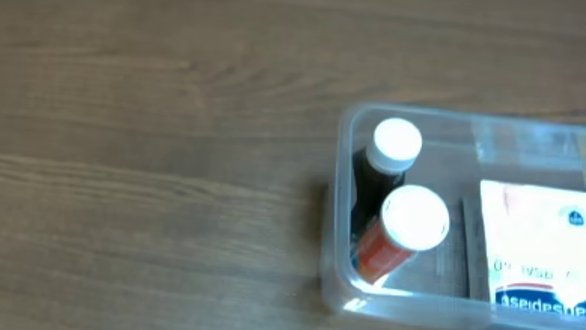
**The white cap @ column 395, row 148: how wide? Use centimetres. No need to be exact. Return JSON.**
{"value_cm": 3}

**How far is the white cap @ column 395, row 148 from me, looking through this camera? Use centimetres. No need to be exact. Return JSON.**
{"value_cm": 29}

